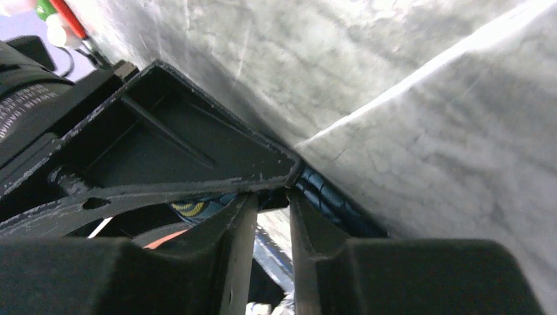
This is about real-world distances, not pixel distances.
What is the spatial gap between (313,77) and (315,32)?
15 mm

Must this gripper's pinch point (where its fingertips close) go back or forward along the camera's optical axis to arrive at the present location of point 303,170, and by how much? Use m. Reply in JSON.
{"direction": "back", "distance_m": 0.021}

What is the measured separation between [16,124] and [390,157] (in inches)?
6.25

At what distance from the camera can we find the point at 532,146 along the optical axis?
4.9 centimetres

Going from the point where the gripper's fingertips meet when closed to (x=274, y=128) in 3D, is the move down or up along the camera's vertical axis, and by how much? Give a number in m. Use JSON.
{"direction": "up", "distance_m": 0.031}

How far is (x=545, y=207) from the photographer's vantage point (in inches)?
2.15

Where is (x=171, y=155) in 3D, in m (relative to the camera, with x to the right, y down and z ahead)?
(-0.049, 0.000, 0.124)

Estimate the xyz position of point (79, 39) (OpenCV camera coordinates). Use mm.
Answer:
(-352, -201, 484)

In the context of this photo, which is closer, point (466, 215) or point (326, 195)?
point (466, 215)

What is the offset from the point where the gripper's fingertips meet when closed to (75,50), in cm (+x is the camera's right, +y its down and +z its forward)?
(-38.9, -22.0, 38.5)

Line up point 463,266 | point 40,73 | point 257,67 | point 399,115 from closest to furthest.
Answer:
point 463,266, point 399,115, point 257,67, point 40,73

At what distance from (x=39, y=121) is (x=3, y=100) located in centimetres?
3.5

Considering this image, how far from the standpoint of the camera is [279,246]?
0.36 m

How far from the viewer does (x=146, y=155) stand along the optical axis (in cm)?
12.4

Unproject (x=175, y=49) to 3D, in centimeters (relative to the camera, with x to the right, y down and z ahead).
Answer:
(-6.4, -6.3, 16.7)

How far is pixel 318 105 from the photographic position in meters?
0.09

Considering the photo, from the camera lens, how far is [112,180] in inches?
4.65

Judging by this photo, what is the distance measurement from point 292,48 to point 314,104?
0.063 ft

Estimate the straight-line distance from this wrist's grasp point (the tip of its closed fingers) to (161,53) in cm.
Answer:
12.6

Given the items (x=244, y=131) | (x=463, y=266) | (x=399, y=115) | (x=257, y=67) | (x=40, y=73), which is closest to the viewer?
(x=463, y=266)

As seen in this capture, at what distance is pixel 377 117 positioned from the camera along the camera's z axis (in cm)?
7.4

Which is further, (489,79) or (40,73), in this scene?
(40,73)

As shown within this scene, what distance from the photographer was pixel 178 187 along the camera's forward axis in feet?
0.38

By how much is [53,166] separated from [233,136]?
70 mm

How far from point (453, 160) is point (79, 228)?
13.9 cm

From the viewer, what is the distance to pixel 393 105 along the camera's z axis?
2.66 inches

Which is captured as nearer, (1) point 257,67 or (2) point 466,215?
(2) point 466,215
